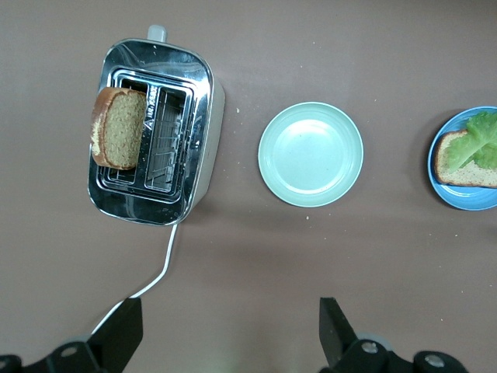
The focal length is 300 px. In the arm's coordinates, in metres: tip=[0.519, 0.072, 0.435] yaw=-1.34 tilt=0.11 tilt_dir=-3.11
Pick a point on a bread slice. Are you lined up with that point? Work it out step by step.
Bread slice: at (118, 116)
Spot straight below the gripper: (250, 178)
Gap right in the image ≈ -0.158 m
Gap up in the image ≈ 0.114 m
Image right, in the arm's axes = (cos(yaw), sin(yaw)) = (cos(-1.34), sin(-1.34)) = (0.229, -0.973)
Image up, in the arm's axes = (-sin(yaw), cos(yaw)) = (0.973, 0.229)
Move = gap right × image right + gap up × image up = -0.158 × (0.229, -0.973) + 0.114 × (0.973, 0.229) = (0.075, 0.180) m
New position = tip + move = (0.519, 0.072) + (0.075, 0.180) = (0.594, 0.252) m
Length of the move = √(0.075² + 0.180²) = 0.195 m
Lined up (within 0.02 m)? 0.195 ≥ 0.02, so no
